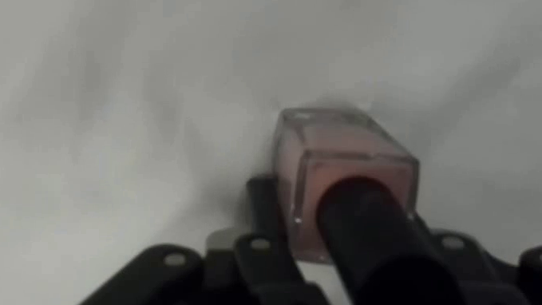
more distant: the long black cap near (381, 261) or the surface at (493, 196) = surface at (493, 196)
lens-to-surface at (397, 110) distance (cm) = 17.4
lens-to-surface at (290, 263) distance (cm) = 12.1
depth order the surface at (282, 29) vs the surface at (358, 259) - farther = surface at (282, 29)
